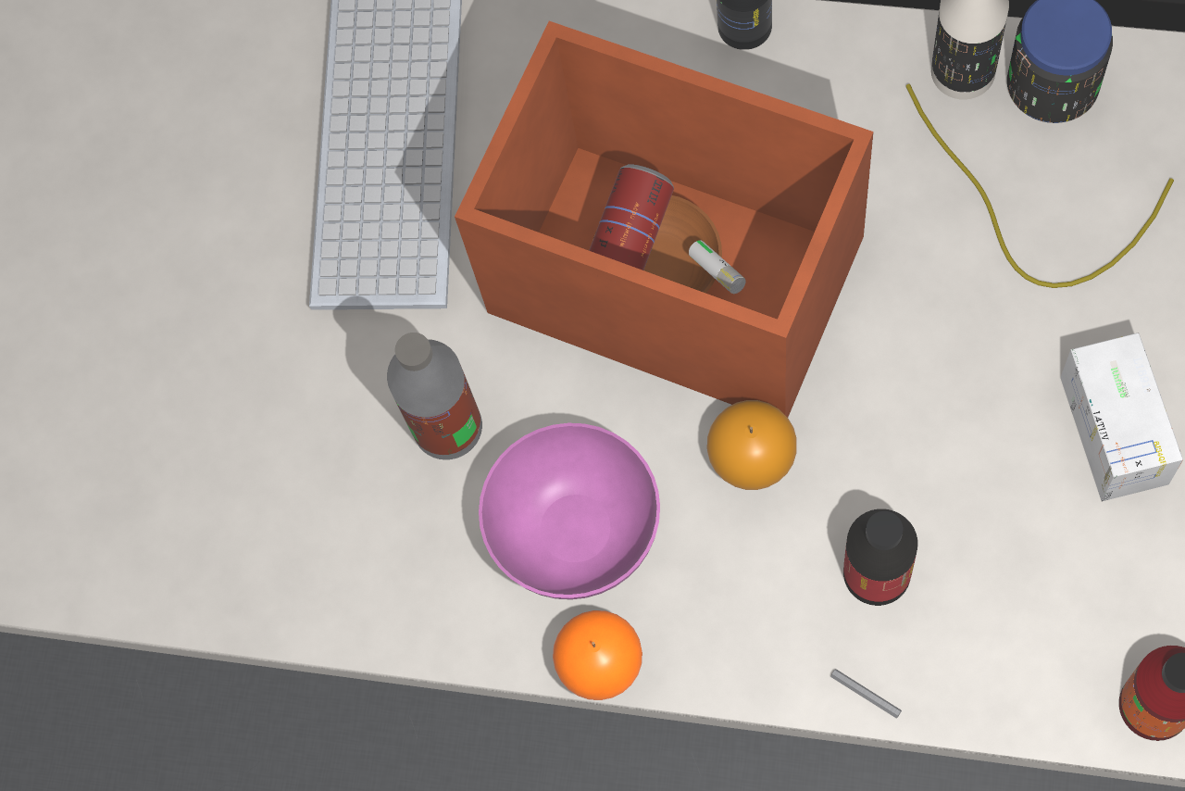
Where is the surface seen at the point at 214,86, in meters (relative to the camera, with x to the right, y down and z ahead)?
(-0.375, -0.306, 2.116)

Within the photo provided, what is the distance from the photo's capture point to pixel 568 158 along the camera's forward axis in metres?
2.039

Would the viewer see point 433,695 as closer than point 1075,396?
No

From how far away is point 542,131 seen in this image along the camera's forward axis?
192.1cm

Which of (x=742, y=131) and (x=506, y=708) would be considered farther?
(x=506, y=708)

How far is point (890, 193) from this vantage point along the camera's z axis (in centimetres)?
201.8

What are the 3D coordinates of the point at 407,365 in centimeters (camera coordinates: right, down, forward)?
(-15.4, -2.5, 178.2)

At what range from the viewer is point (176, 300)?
2041 millimetres

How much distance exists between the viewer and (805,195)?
76.48 inches

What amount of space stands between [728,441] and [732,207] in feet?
0.863

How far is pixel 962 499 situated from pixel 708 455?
0.760 feet

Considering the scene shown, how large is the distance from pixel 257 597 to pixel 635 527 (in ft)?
1.145

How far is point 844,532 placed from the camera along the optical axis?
191.2 cm

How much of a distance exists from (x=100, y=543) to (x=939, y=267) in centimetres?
81.7

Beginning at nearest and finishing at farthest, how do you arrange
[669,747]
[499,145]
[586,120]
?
[499,145] → [586,120] → [669,747]

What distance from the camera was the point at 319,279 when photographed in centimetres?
201.8

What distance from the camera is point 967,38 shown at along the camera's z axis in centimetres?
193.5
